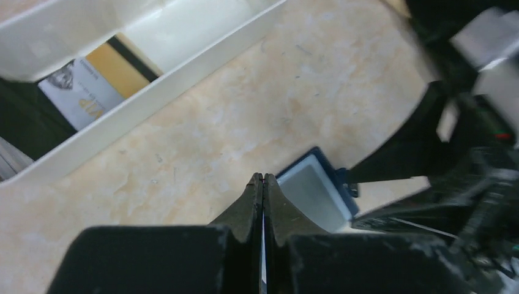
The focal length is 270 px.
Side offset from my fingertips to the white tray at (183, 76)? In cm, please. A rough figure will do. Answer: 8 left
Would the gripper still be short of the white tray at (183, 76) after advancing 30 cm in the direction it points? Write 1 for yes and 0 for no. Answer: 0
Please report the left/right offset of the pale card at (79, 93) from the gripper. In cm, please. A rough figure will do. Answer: 19 left
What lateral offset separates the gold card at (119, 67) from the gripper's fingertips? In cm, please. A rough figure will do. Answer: 15 left
